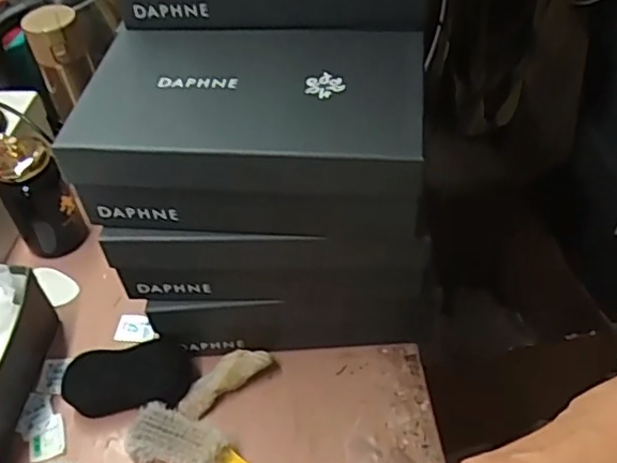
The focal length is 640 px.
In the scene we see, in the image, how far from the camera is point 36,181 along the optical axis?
0.750 metres

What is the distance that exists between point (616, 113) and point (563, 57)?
0.125m

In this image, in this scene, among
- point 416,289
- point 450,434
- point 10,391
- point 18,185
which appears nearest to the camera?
point 416,289

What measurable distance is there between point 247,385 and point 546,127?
699 mm

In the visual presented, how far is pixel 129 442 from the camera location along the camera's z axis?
626mm

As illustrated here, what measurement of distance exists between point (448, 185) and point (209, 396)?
0.713m

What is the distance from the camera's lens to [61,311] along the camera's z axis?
30.24 inches

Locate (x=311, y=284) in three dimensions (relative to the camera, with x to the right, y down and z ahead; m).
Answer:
(0.003, 0.051, 0.617)

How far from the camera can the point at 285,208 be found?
1.754ft

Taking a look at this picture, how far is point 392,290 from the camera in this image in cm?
61.2

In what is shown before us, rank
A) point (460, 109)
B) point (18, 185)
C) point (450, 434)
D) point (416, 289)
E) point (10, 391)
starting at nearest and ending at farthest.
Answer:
point (416, 289) < point (10, 391) < point (18, 185) < point (460, 109) < point (450, 434)

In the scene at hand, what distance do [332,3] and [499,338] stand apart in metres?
0.933

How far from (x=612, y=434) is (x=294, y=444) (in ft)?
1.342

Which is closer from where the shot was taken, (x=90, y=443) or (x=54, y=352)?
(x=90, y=443)

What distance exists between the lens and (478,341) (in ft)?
4.394

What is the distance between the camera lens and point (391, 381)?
0.677 m

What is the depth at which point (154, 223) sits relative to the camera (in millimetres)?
573

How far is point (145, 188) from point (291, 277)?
160 mm

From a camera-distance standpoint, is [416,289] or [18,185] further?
[18,185]

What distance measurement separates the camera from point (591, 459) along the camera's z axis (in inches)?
10.79

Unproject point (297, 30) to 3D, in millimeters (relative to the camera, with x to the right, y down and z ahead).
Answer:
(-10, -186, 596)

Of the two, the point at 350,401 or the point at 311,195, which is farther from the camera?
the point at 350,401

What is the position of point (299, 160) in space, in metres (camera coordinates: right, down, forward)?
(-0.007, -0.055, 0.493)
